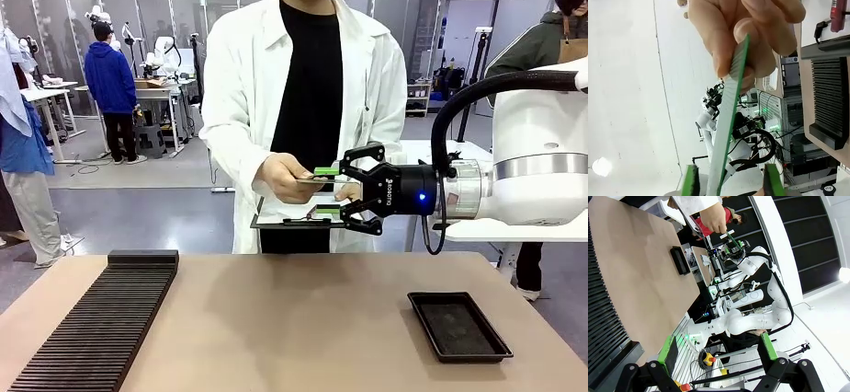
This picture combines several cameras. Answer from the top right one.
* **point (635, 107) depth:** 15.6 ft
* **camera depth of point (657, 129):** 16.3 ft
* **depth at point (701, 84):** 16.3 ft
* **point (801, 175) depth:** 7.4 ft
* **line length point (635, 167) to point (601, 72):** 8.3 ft
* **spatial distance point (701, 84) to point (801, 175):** 10.8 ft
